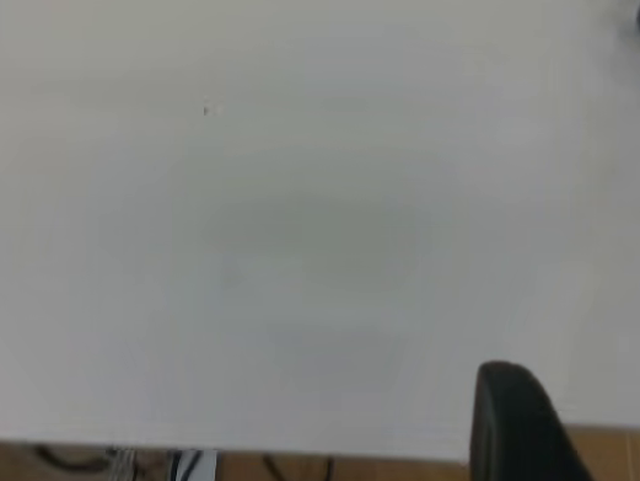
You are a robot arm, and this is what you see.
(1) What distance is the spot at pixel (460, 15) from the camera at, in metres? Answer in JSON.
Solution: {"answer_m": 0.583}
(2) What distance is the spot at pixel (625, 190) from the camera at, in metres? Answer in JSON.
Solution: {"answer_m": 0.526}
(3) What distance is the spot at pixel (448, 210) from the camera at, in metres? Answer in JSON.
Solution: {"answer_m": 0.521}
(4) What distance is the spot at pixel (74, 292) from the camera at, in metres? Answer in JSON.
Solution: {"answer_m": 0.499}
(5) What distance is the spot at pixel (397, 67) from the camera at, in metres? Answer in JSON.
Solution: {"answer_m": 0.565}
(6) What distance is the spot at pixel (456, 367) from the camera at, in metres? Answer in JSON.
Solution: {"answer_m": 0.479}
